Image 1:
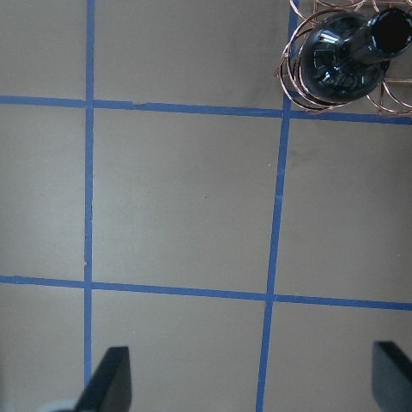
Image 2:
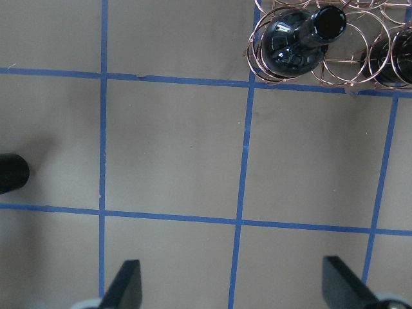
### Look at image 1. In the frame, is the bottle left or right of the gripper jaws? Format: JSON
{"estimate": "right"}

